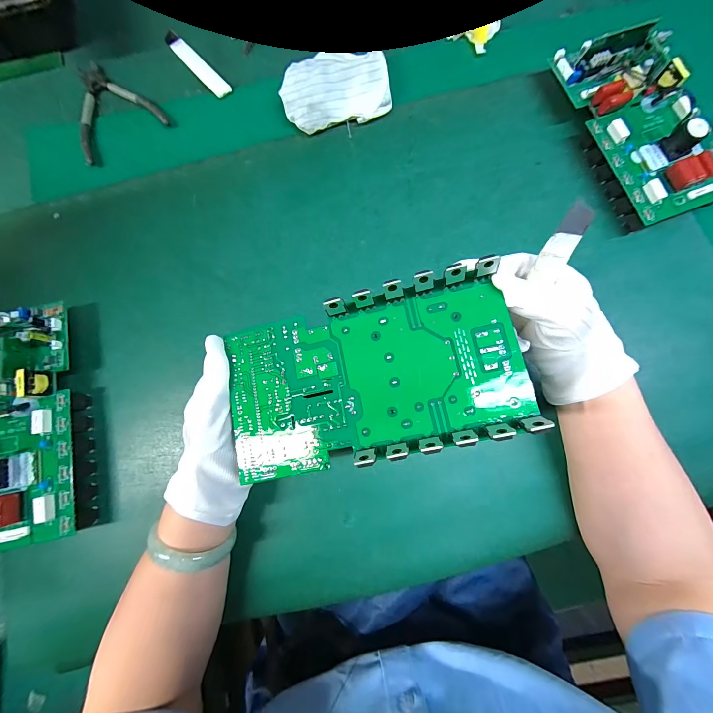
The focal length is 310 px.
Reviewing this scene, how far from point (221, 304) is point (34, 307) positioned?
0.605ft

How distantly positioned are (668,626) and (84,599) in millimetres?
513

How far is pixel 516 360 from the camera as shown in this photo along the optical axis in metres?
0.23

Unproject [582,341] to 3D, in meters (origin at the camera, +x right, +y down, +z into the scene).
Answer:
(0.169, -0.011, 0.231)

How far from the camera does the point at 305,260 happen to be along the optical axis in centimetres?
35.4

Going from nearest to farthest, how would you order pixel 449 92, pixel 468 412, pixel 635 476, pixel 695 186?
pixel 468 412 < pixel 635 476 < pixel 695 186 < pixel 449 92

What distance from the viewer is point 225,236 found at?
1.192 feet

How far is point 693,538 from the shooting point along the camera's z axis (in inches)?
9.56

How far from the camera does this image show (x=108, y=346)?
0.34 meters

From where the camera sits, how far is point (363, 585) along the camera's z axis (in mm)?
296

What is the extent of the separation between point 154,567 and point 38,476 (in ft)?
0.52

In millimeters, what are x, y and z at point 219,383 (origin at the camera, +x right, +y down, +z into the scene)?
(-113, 22, 254)

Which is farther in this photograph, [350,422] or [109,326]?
[109,326]

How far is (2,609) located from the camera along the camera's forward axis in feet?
0.97

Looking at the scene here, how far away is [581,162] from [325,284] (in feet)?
1.11

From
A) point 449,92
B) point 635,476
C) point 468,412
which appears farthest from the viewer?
point 449,92

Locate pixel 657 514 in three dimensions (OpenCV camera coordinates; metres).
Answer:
(0.241, 0.126, 0.247)

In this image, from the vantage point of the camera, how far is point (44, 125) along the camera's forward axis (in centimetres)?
39.2

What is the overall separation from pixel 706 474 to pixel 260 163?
59.9 cm

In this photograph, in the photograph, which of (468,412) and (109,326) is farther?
(109,326)

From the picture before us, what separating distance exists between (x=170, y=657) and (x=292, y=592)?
102mm

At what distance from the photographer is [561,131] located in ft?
1.22

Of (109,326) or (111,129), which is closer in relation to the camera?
(109,326)
